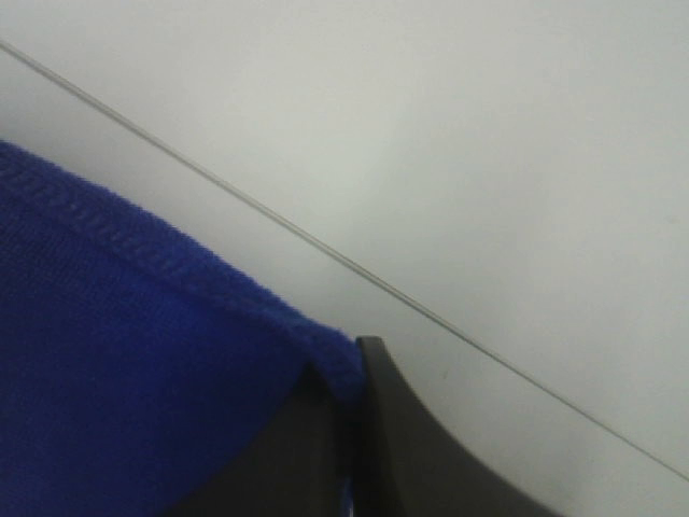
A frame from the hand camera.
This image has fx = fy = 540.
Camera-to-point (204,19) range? 24.7 centimetres
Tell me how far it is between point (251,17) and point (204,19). 2.2 centimetres
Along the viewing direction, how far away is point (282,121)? 24.4 centimetres
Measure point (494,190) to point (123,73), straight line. 17.7 centimetres
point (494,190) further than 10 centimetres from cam yes
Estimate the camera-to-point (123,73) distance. 22.5 centimetres
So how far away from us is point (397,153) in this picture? 25.7 centimetres
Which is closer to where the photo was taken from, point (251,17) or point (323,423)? point (323,423)
